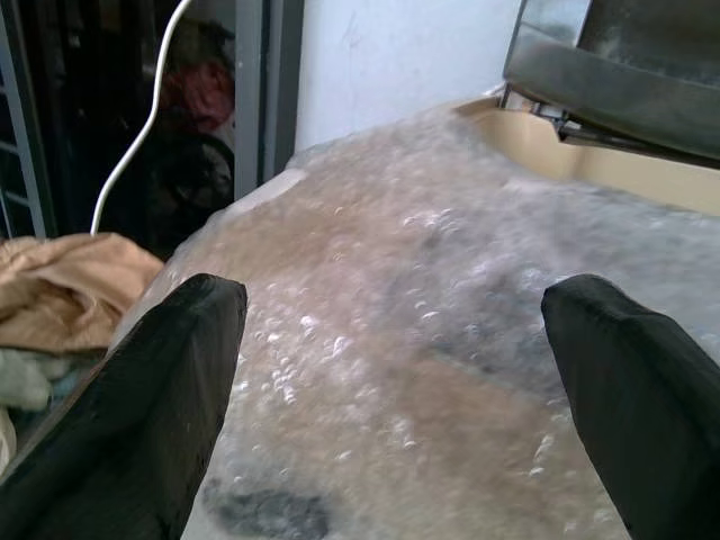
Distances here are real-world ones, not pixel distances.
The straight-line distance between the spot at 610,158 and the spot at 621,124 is 29 mm.
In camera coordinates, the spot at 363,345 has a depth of 151 mm.
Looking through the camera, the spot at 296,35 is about 653 mm away.
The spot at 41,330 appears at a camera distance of 381 mm.
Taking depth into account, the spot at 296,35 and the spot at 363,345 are 618 mm apart.
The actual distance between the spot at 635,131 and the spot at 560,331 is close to 353 mm.
